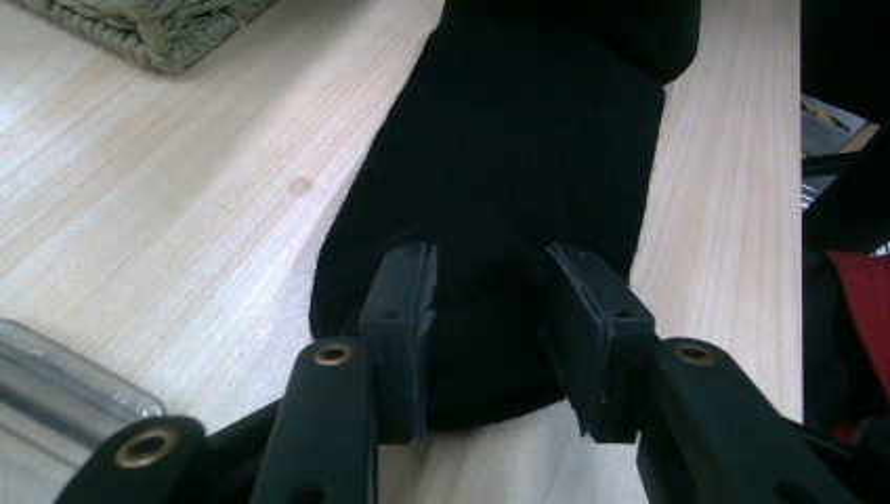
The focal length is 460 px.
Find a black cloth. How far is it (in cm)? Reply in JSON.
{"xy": [509, 162], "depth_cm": 13.2}
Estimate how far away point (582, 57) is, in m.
0.160
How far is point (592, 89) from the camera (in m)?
0.155
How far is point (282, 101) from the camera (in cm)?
13.8
